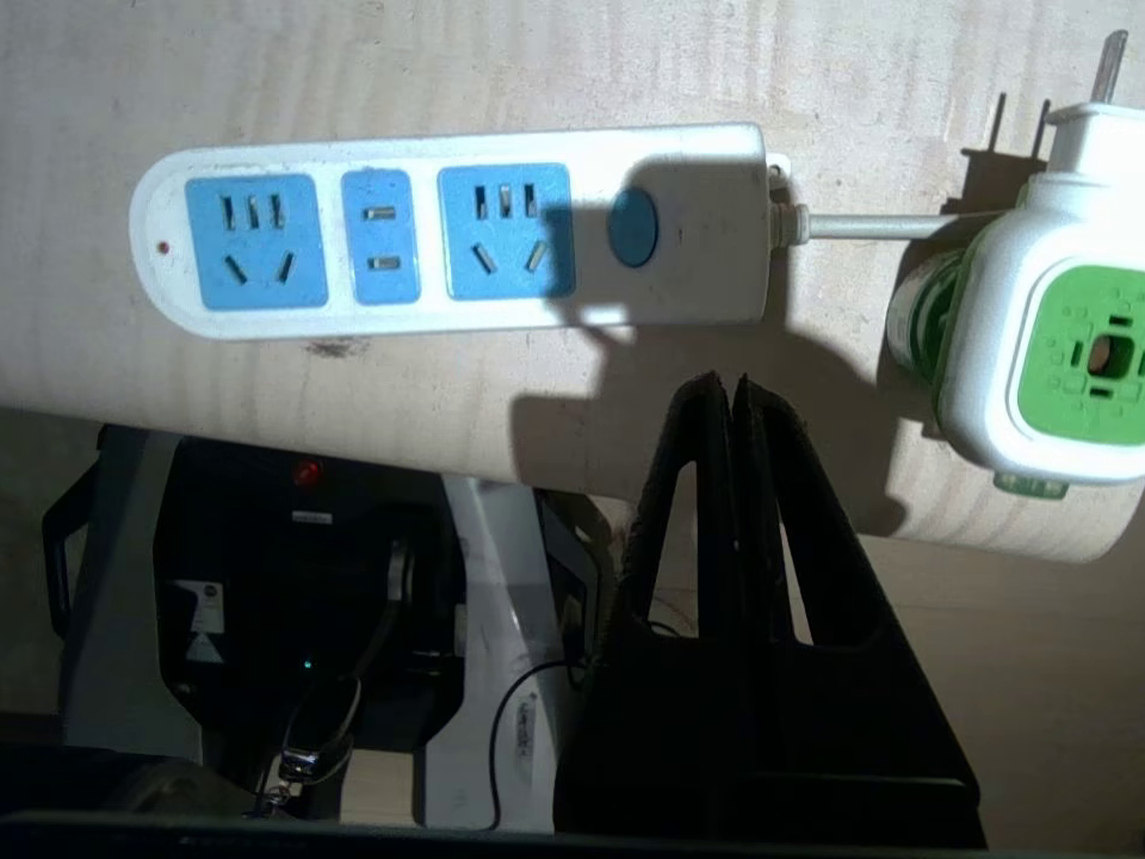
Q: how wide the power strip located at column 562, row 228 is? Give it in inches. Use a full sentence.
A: The breadth of the power strip located at column 562, row 228 is about 2.1 in.
